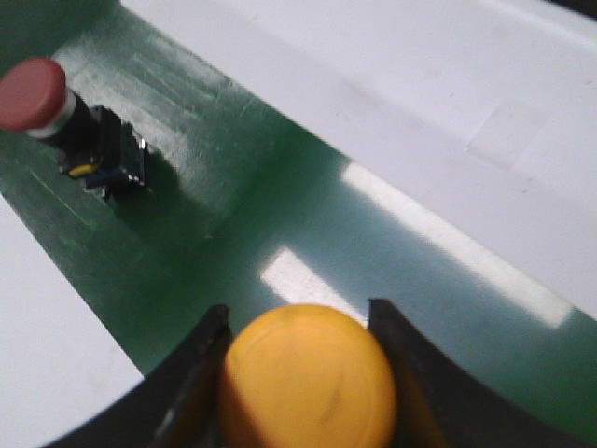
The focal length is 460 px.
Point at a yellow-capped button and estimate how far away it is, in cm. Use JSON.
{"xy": [308, 380], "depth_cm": 8.7}
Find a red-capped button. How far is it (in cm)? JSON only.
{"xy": [34, 86], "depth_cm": 20.3}
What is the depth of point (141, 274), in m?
0.235
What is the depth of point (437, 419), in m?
0.066
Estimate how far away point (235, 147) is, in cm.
25.0
